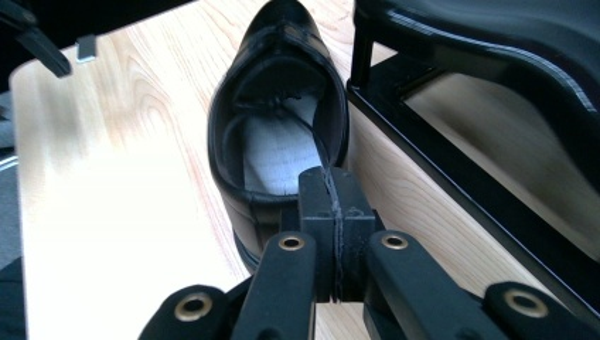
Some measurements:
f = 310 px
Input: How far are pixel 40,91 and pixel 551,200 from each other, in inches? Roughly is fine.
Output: Looks like 20 in.
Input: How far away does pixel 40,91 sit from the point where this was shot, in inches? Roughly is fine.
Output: Somewhere near 14 in.
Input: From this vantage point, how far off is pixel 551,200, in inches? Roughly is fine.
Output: About 9 in from the camera.
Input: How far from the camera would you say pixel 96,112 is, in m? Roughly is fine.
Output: That's 0.32 m.
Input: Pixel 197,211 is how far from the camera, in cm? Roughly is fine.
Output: It's roughly 24 cm from the lens.
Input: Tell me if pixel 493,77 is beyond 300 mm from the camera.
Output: no
